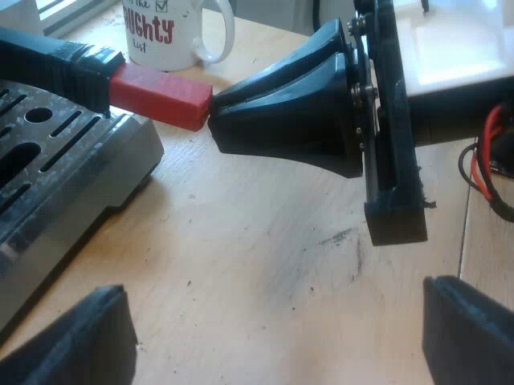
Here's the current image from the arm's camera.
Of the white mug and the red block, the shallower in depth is the red block.
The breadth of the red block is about 2 centimetres.
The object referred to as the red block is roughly 5 centimetres long.
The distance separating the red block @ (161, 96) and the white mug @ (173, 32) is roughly 29 centimetres.
